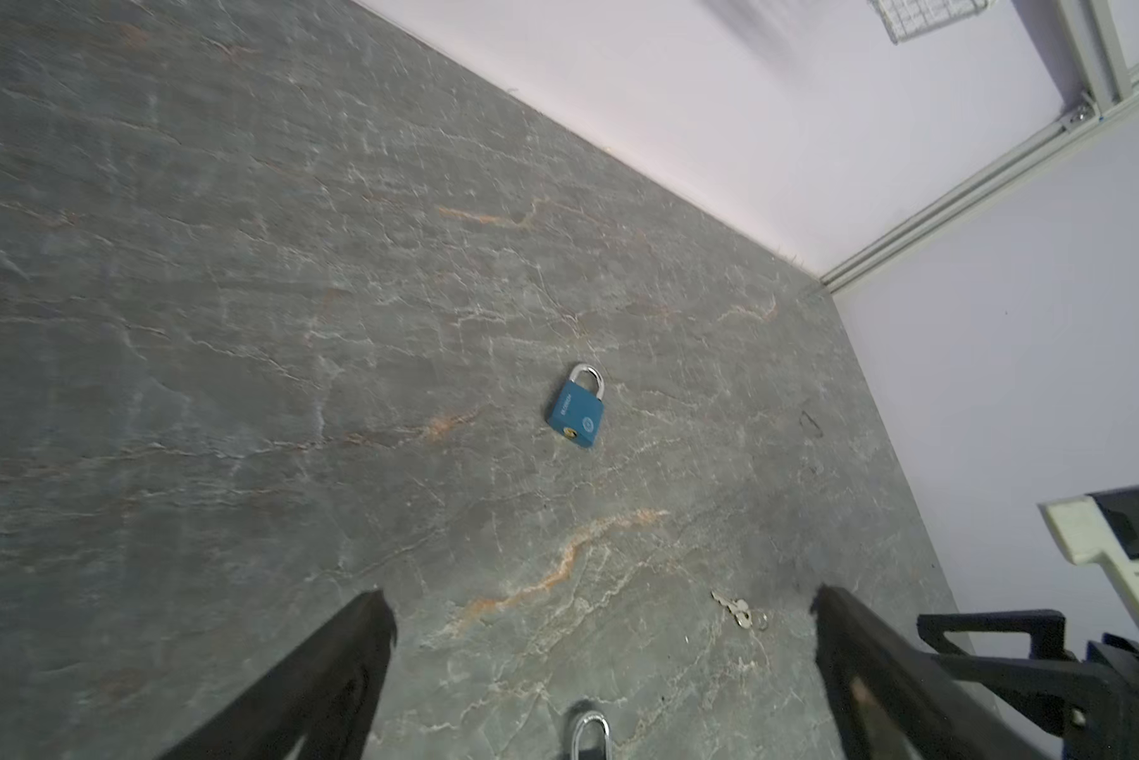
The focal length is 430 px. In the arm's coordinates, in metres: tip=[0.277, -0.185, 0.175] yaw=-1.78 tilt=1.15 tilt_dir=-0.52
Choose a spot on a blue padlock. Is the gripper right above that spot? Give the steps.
Blue padlock: pixel (575, 418)
Spot straight below the gripper: (395, 654)
Error right in the picture ~ 0.087 m
Error up in the picture ~ 0.137 m
Picture right, in the arm's axes = (cos(yaw), sin(yaw)) = (cos(-1.78), sin(-1.78)) = (-0.208, -0.978)
Picture up, in the arm's axes = (-sin(yaw), cos(yaw)) = (0.978, -0.208)
Move = error right * picture right + error up * picture up = 0.087 * (-0.208, -0.978) + 0.137 * (0.978, -0.208) = (0.116, -0.114) m
Goal = tip + move = (0.277, -0.185) + (0.116, -0.114) = (0.393, -0.299) m
Length of the move = sqrt(0.116**2 + (-0.114)**2) = 0.163 m
Lined up (within 0.02 m)? 0.163 >= 0.02, so no
